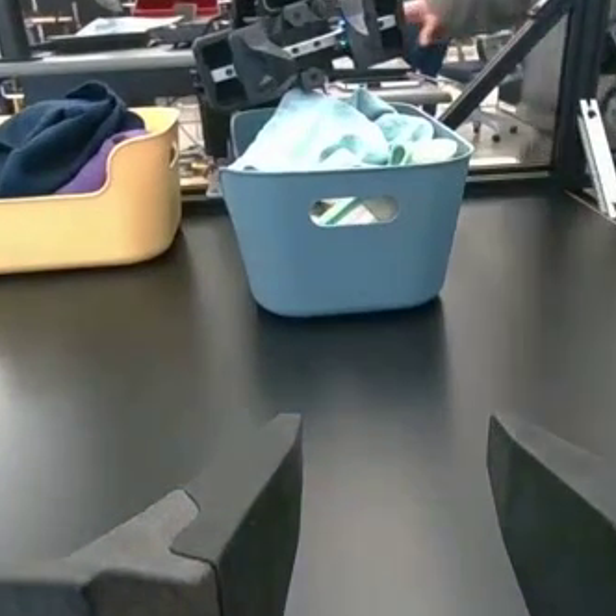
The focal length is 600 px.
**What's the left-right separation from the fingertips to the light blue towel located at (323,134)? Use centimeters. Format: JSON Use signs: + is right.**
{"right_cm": -2.6}

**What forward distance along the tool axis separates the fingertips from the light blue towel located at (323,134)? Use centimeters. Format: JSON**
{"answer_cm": 38.9}

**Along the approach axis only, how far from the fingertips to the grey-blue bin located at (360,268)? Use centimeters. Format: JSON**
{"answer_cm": 32.9}

